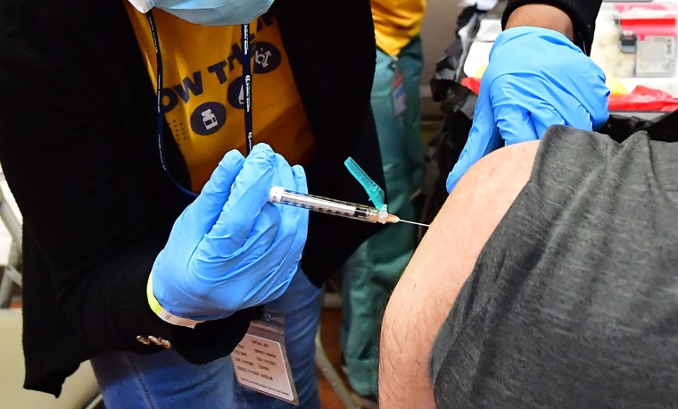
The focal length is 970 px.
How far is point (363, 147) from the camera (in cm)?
86.2
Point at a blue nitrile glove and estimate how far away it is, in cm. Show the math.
Position in the image: (234, 240)
Edges: (178, 315), (285, 162)
Span in pixels = sqrt((285 - 178)^2 + (315 - 162)^2) = 187 px
Physical span ≈ 13.4 cm
Depth = focal length * physical span / span in pixels = 970 * 13.4 / 187 = 69.5 cm
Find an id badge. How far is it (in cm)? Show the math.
Position in the image: (265, 359)
Edges: (264, 308), (273, 396)
Span in pixels = sqrt((273 - 264)^2 + (396 - 308)^2) = 88 px
Physical span ≈ 8.2 cm
Depth = focal length * physical span / span in pixels = 970 * 8.2 / 88 = 90.4 cm
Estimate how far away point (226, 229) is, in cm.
67.4
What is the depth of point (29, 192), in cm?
69.0
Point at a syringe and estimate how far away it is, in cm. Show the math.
Position in the image: (334, 207)
Edges: (270, 193), (427, 225)
Span in pixels = sqrt((427 - 270)^2 + (225 - 193)^2) = 160 px
Physical span ≈ 11.5 cm
Depth = focal length * physical span / span in pixels = 970 * 11.5 / 160 = 69.7 cm
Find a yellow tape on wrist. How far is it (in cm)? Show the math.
Position in the image: (164, 312)
Edges: (146, 292), (194, 327)
Span in pixels = sqrt((194 - 146)^2 + (327 - 292)^2) = 59 px
Physical span ≈ 4.4 cm
Depth = focal length * physical span / span in pixels = 970 * 4.4 / 59 = 72.3 cm
